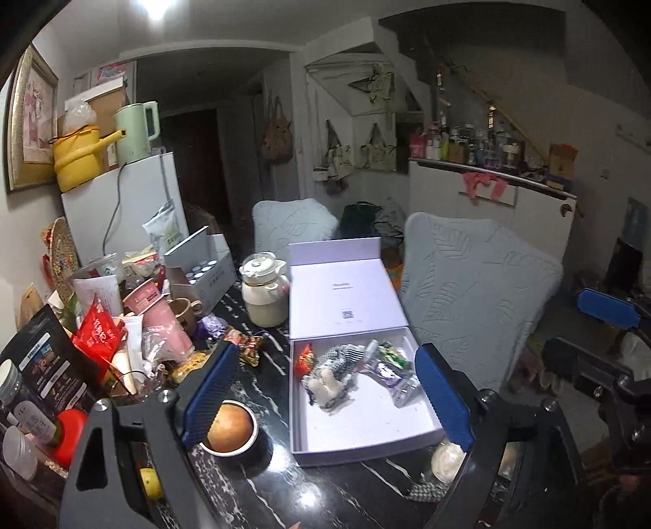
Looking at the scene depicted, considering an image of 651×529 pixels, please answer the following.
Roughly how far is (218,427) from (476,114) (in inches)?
83.93

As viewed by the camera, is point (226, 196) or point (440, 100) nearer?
point (440, 100)

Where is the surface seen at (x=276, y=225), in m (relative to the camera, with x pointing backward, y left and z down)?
(-0.842, 0.166, -0.171)

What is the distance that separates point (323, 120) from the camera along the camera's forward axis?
6.021 ft

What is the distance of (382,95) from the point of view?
205.1 cm

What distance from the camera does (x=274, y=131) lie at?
1.97 meters

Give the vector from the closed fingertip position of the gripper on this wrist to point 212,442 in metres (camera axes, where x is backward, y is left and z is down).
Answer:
(-0.132, 0.155, 0.196)

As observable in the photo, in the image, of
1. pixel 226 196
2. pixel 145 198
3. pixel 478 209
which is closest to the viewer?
pixel 145 198

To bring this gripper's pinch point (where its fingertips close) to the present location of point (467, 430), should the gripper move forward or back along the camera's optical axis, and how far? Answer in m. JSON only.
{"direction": "back", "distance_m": 0.073}

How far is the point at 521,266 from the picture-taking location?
0.46 m

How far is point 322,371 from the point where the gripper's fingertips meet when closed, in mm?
266

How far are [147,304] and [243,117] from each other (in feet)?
10.58

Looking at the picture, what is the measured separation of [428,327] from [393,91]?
2603 mm

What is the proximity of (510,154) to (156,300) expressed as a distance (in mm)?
1869

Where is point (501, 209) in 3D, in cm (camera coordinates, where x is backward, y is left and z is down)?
(-117.4, -105.0, -39.1)

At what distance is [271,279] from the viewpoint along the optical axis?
51.3 cm

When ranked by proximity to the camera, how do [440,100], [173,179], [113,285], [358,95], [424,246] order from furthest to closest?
[358,95] → [440,100] → [173,179] → [424,246] → [113,285]

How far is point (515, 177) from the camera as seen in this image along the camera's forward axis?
1.04 meters

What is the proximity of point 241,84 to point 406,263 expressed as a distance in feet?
9.92

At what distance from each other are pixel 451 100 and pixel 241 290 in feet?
6.48

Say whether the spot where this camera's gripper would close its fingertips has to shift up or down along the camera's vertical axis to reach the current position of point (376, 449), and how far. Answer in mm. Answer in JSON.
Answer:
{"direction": "down", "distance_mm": 200}

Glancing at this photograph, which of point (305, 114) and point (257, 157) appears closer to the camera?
point (305, 114)

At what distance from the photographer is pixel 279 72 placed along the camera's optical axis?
1607mm

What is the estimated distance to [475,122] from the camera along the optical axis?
4.361 feet

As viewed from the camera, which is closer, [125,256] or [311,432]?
[311,432]

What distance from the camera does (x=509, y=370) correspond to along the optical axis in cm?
47.6

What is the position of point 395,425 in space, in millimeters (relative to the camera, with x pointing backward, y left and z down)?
(-330, -112, 237)
